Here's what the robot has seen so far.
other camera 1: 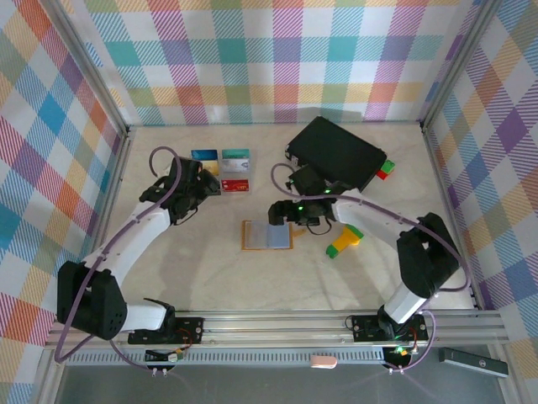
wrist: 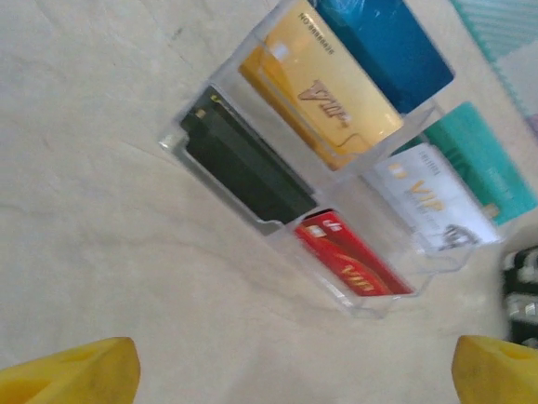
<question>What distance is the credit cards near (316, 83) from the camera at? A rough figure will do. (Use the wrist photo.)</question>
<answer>~202mm</answer>
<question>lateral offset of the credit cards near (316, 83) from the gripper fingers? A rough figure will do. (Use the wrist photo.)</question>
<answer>13mm to the right</answer>
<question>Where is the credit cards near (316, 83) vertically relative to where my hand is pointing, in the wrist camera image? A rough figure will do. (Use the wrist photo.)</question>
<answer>51mm up</answer>
